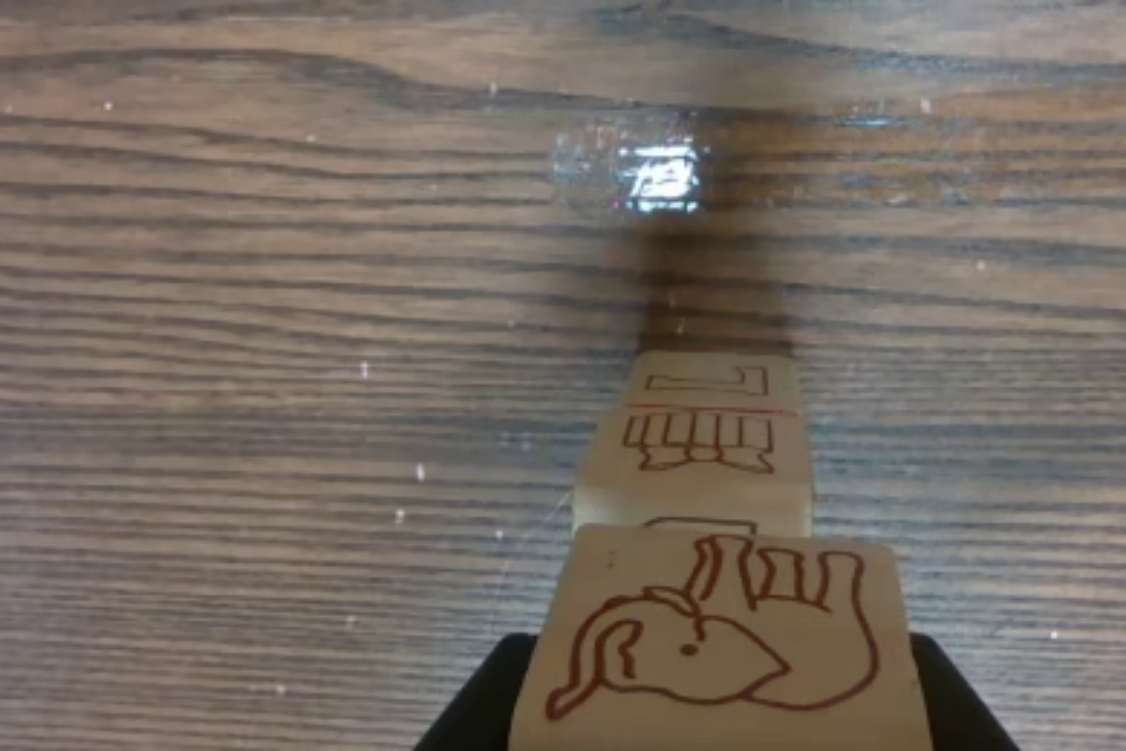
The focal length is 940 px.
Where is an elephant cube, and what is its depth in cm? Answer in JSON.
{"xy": [720, 729], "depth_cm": 7.2}
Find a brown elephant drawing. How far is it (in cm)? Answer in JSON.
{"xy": [685, 642], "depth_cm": 8.0}
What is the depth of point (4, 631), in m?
0.201
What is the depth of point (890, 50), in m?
0.158
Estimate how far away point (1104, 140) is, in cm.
15.9
